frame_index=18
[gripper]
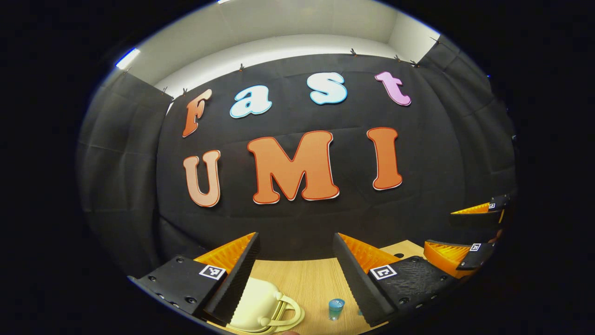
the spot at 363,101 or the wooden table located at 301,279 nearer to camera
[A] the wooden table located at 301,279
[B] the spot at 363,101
A
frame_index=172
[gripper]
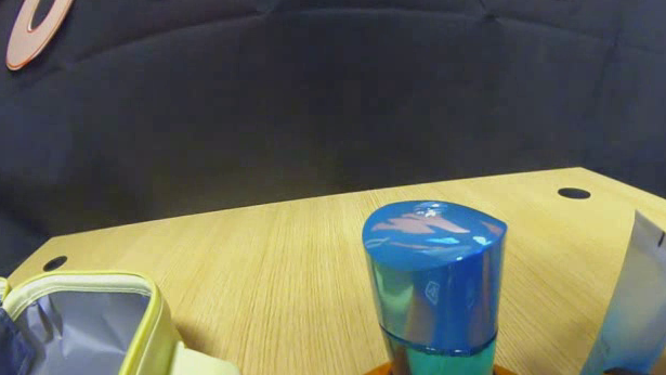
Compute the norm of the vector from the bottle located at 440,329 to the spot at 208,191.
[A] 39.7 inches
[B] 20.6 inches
B
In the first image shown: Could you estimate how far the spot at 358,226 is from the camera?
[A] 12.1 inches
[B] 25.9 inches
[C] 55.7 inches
B
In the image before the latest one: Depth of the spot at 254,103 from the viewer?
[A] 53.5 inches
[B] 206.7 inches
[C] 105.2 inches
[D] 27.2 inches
D
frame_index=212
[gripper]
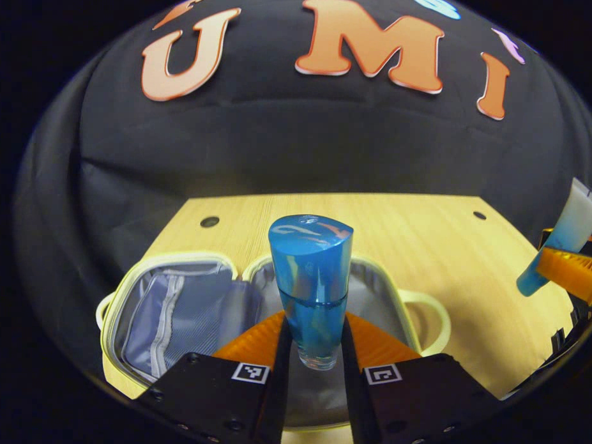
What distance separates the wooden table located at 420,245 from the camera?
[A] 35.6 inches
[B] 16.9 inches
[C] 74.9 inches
B
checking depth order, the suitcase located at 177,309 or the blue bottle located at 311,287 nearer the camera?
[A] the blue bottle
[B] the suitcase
A
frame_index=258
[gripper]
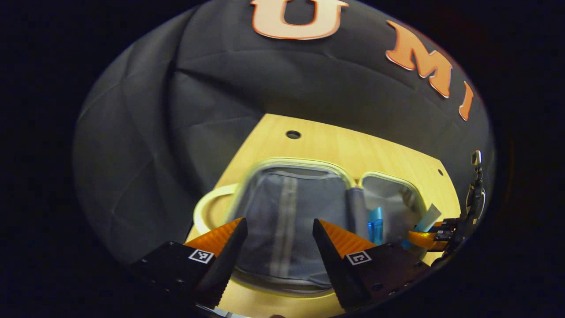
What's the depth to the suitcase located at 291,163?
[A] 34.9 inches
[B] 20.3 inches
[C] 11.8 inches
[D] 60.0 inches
C
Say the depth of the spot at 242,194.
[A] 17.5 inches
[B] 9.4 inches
B
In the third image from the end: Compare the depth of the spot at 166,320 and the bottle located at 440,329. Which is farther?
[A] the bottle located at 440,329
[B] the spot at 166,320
B
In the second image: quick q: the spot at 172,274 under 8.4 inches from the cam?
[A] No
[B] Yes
A
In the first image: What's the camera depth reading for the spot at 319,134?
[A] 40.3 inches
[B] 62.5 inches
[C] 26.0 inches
C
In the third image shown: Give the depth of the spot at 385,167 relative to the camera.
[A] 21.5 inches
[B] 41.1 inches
A
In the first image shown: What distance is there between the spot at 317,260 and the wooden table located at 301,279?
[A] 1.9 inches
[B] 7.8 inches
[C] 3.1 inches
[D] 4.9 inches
B
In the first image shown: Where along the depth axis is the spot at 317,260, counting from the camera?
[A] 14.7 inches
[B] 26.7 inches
B
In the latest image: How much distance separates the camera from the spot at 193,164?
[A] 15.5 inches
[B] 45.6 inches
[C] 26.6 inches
C
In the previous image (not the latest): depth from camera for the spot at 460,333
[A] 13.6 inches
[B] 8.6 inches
B
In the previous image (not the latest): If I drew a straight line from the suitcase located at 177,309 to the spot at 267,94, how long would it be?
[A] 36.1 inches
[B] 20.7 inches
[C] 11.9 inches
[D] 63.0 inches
B
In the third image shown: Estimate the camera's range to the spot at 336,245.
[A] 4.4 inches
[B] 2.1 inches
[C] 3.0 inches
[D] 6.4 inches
C
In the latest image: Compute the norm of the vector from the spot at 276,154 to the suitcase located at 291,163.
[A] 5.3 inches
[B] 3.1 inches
A
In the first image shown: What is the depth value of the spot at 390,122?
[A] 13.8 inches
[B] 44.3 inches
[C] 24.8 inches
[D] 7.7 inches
C
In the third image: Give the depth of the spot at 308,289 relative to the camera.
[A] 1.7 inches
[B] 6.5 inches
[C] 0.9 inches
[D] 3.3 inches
D
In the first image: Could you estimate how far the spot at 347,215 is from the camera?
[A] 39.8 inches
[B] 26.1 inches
B
